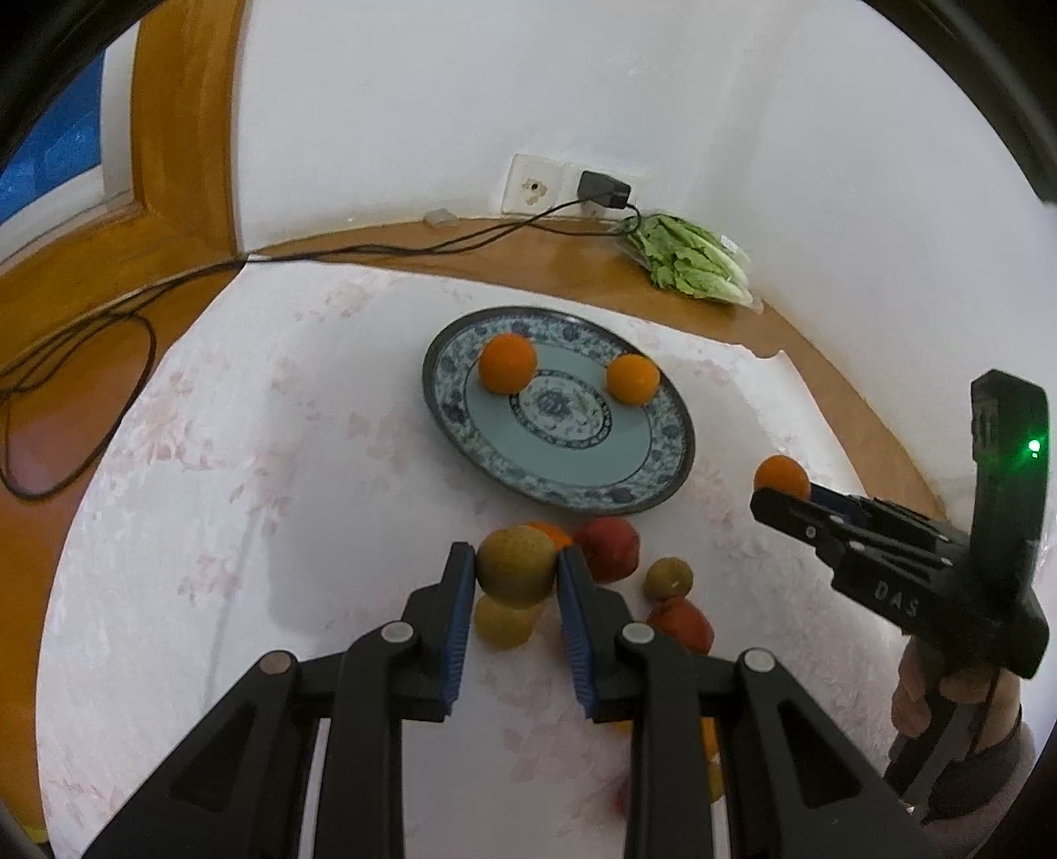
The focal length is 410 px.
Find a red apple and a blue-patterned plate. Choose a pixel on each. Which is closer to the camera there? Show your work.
Red apple: pixel (610, 548), depth ≈ 17.2 cm
Blue-patterned plate: pixel (569, 493), depth ≈ 20.9 cm
Depths: 17.2 < 20.9
Closer: red apple
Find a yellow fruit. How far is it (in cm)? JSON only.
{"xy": [505, 621], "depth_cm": 14.8}
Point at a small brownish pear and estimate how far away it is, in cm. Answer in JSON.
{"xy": [668, 577], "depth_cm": 17.9}
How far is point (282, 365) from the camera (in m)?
0.225
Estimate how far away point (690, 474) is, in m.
0.253
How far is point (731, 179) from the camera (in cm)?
53.5
